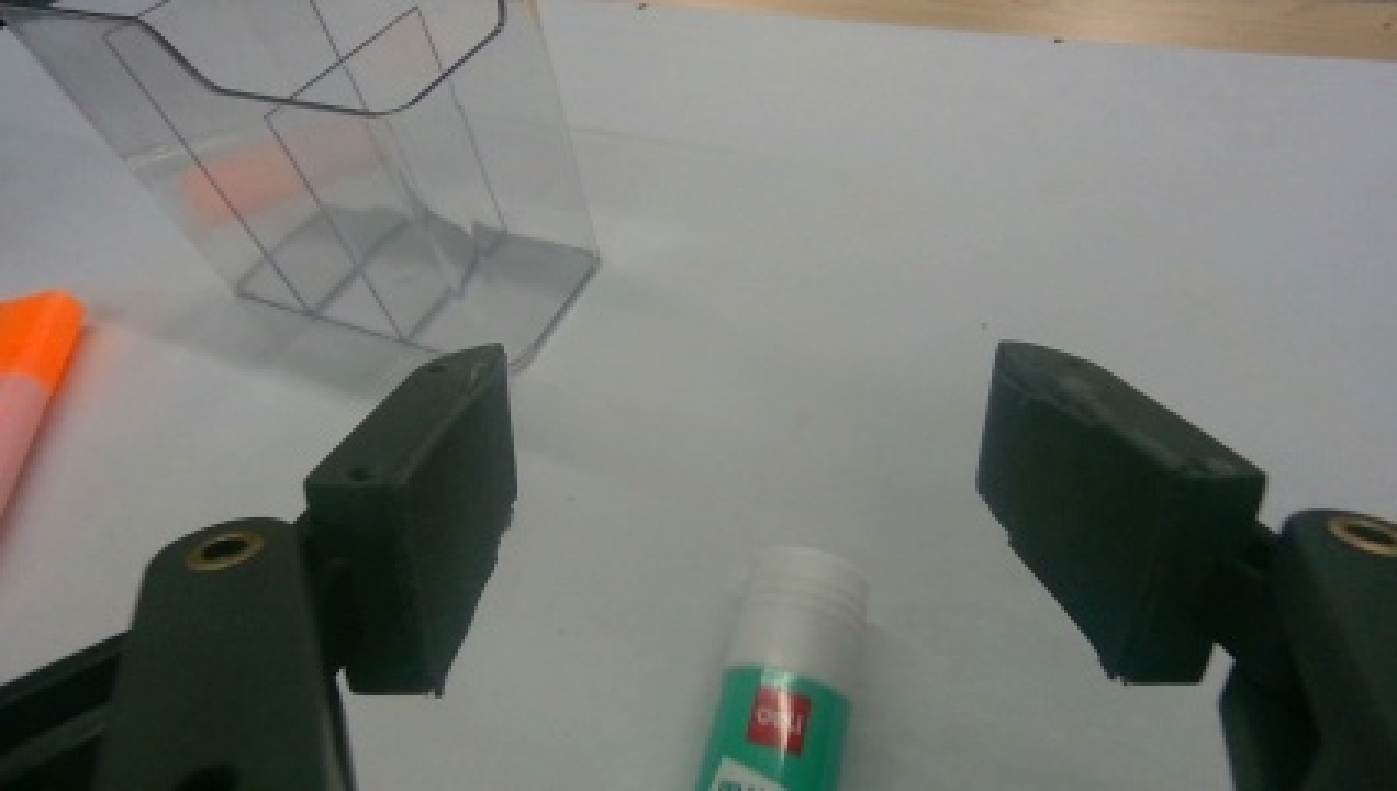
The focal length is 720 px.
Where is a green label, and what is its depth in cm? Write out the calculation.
Position in the image: (782, 716)
Edges: (711, 725), (841, 746)
Apparent size = √((841 − 711)² + (746 − 725)²) = 132 px
Real size ≈ 2.3 cm
Depth = focal length × real size / apparent size = 720 × 2.3 / 132 = 12.5 cm
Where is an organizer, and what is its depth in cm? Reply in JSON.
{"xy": [337, 130], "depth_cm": 15.9}
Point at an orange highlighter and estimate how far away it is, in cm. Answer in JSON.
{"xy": [41, 321], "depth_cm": 23.4}
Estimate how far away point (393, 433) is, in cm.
7.7
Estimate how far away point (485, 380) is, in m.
0.09
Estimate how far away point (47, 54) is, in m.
0.18
